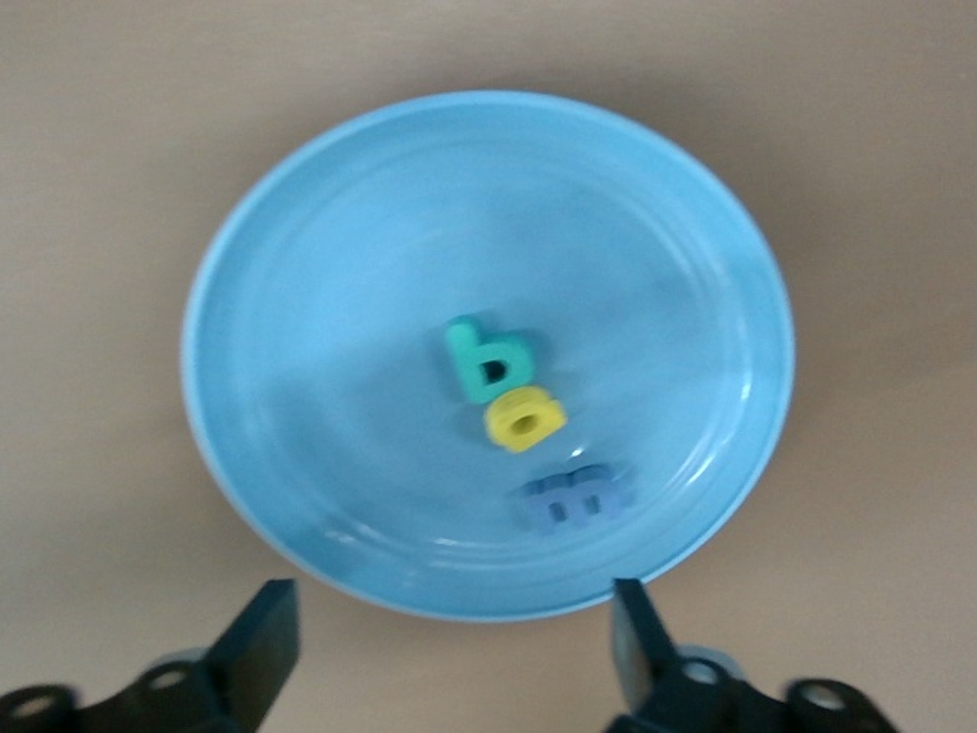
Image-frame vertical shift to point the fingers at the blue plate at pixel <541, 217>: up
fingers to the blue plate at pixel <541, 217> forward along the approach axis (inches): 1.1
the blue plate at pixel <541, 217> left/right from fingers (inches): 1.0 to the right
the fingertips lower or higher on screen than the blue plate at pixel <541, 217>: lower
